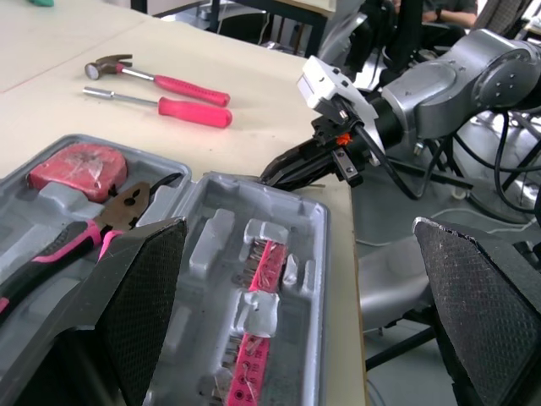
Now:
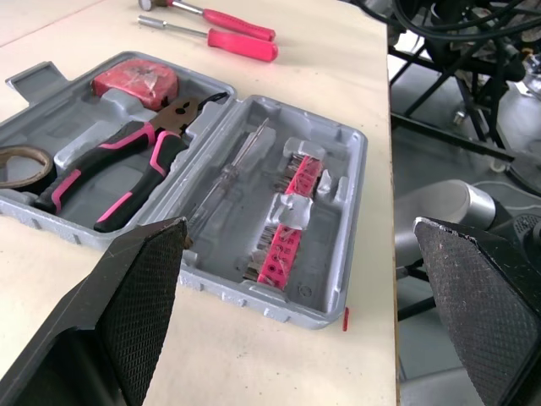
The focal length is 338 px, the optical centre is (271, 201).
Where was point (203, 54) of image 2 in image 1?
[153, 125]
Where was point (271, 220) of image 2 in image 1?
[236, 328]
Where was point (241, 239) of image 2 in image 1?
[203, 354]
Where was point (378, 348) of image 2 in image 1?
out of view
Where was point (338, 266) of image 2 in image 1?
[312, 379]
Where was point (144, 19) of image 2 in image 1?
[91, 90]
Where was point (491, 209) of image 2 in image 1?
hidden
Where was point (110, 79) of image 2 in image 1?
[49, 172]
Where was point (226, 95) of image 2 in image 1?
[180, 175]
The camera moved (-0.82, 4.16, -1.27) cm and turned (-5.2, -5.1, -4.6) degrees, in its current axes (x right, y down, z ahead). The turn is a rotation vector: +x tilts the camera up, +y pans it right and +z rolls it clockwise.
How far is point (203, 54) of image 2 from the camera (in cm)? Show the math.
In image 1: (153, 125)
Lens distortion: small
Without the rotation = (153, 125) rotated by (5.2, 5.1, 4.6) degrees = (191, 86)
Shift in y = 86 - 54 = 32 px
Pixels from centre = 86 - 201 = -115 px
Depth = (focal length * move down - pixels from centre * move ahead) / shift = (338 * 4.16 - (-115) * (-1.27)) / 32 = (1406.08 - 146.05) / 32 = 1260.03 / 32 = 39.4 cm
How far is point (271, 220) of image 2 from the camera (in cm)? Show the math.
In image 1: (236, 328)
Lens distortion: small
Without the rotation = (236, 328) rotated by (5.2, 5.1, 4.6) degrees = (258, 292)
Shift in y = 292 - 220 = 72 px
Pixels from centre = 292 - 201 = 91 px
Depth = (focal length * move down - pixels from centre * move ahead) / shift = (338 * 4.16 - 91 * (-1.27)) / 72 = (1406.08 - (-115.57)) / 72 = 1521.65 / 72 = 21.1 cm
